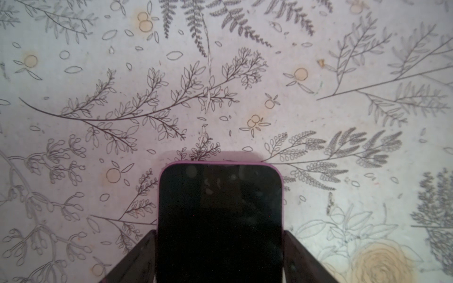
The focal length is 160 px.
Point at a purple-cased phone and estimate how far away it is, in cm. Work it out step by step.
Location: (220, 196)
Edge pixels: (158, 222), (282, 222)
Size in the image = 282 - 158 = 124 px
Real size ≈ 6.9 cm
Depth = focal length × real size / size in the image = 160 × 6.9 / 124 = 8.9 cm
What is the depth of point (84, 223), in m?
0.10
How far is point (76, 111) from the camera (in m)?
0.10
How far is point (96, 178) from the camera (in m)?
0.10
